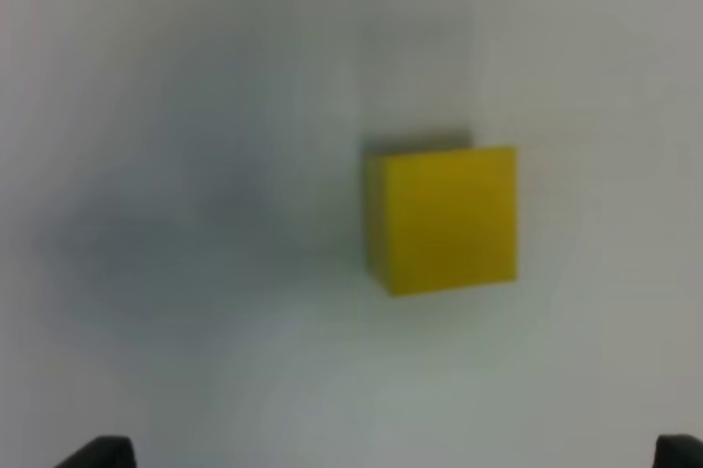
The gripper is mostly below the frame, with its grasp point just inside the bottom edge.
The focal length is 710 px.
Input: How much up or down, in end-effector terms, separates the jaws' aim from the yellow cube at [443, 219] (cm)? Answer in a sentence.
Output: To bring the jaws onto the yellow cube at [443, 219] vertically in the wrist view, the gripper should travel 1.7 cm up.
Input: how far left-right is the yellow cube at [443, 219] relative to the hand
Measure in cm. Answer in a sentence.
Output: Relative to the jaws, the side-to-side position of the yellow cube at [443, 219] is 1.4 cm to the right.
Input: Tool tip moves 20 cm along its heading. Still short of the yellow cube at [443, 219] afterwards? Reply YES or NO.
Output: NO
